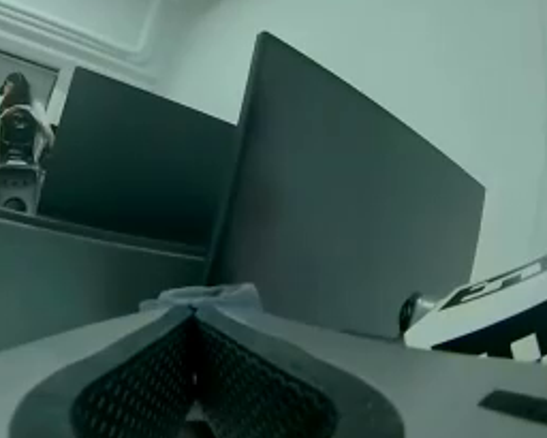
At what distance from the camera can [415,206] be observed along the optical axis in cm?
41.5

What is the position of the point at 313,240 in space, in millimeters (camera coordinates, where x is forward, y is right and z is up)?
(291, 34, -19)

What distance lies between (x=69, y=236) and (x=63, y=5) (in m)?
3.137

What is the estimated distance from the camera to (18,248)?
23.9 cm

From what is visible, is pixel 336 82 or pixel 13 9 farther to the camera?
pixel 13 9

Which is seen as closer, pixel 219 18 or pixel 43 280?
pixel 43 280

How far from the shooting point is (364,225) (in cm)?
34.1

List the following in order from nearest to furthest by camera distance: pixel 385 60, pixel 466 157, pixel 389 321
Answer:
pixel 389 321
pixel 466 157
pixel 385 60

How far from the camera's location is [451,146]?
97.2 centimetres

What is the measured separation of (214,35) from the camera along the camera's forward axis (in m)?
2.434

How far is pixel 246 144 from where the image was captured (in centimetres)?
22.7

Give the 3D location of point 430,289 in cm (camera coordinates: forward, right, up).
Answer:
(49.7, 23.8, -11.0)

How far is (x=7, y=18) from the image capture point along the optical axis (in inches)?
69.80

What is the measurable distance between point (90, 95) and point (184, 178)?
0.672ft

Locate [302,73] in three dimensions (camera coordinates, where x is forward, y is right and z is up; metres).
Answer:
(0.252, 0.028, 0.118)

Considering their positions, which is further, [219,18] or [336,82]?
[219,18]

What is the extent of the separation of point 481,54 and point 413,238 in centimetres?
86.9

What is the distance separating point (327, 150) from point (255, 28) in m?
2.105

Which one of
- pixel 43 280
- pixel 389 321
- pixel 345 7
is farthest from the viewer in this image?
pixel 345 7

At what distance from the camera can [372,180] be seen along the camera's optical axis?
33.9cm

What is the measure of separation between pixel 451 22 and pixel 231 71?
4.931 feet

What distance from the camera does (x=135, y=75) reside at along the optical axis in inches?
110.64

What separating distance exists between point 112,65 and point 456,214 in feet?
10.393
